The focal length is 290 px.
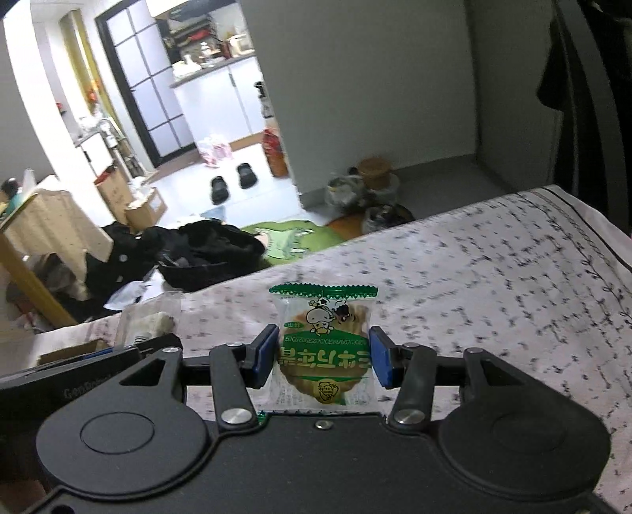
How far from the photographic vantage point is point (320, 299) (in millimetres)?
142

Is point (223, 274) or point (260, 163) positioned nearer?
point (223, 274)

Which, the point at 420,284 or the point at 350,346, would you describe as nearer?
the point at 350,346

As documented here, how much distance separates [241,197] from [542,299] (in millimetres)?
1576

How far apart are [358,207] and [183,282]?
2.399ft

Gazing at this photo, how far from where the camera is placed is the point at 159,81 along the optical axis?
2132 mm

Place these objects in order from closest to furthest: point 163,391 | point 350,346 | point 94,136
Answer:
point 163,391 → point 350,346 → point 94,136

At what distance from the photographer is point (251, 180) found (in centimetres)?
167.7

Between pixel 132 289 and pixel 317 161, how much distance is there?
3.231ft

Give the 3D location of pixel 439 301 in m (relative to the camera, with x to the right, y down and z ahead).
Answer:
(0.119, 0.042, 0.289)

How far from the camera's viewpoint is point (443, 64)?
99.3 cm

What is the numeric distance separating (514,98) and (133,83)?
3099 mm

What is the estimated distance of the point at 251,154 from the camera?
2.073 meters

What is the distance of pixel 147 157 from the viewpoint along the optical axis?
2.552 meters

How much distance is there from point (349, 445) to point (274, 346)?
76mm

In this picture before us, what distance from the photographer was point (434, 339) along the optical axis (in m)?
0.262

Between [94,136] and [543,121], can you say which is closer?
[543,121]

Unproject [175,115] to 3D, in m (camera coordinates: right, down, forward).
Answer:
(-1.470, -1.432, 2.406)

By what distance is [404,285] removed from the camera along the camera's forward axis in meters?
0.319

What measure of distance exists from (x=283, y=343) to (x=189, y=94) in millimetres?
2475

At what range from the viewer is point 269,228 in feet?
4.276

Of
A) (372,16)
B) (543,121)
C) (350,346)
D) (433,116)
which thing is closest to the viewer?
(350,346)

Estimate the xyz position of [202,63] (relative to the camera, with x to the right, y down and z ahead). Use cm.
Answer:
(-97.8, -157.8, 184.2)
